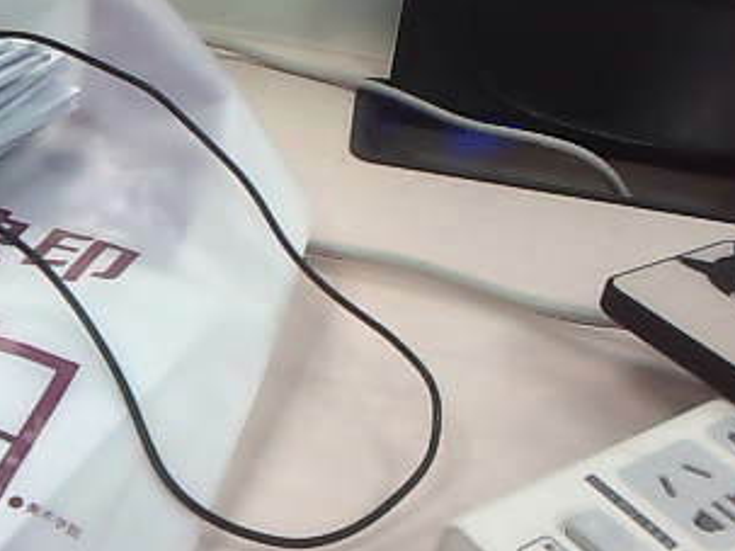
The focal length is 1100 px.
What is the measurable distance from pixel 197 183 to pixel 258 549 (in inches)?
5.87

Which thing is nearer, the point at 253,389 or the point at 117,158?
the point at 253,389

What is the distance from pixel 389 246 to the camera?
0.491 m

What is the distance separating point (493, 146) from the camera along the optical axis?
0.597 metres

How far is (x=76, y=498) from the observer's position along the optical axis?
301mm

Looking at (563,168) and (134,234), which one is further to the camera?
(563,168)

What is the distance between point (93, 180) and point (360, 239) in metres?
0.125

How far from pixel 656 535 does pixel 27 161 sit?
0.267 meters

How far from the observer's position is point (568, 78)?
638 mm

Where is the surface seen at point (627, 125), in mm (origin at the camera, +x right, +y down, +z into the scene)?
(147, -86, 642)

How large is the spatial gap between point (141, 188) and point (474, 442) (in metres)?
0.157

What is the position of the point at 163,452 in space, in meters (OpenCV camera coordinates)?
(-0.060, 0.053, 0.327)

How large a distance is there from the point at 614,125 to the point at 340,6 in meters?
0.178

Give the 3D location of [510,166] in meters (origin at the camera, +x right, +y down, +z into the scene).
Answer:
(0.074, -0.057, 0.580)

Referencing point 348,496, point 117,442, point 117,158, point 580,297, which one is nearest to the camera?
point 117,442

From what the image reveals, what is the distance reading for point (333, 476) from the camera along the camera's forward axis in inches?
14.10

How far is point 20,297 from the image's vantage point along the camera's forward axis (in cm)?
35.3

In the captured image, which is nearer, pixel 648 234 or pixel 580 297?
pixel 580 297

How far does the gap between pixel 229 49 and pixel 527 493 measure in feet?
1.349

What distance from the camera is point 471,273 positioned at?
0.482 m

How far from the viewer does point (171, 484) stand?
318mm

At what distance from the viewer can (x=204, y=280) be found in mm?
384

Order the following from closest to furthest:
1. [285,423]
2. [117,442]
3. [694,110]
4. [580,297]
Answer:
[117,442] < [285,423] < [580,297] < [694,110]
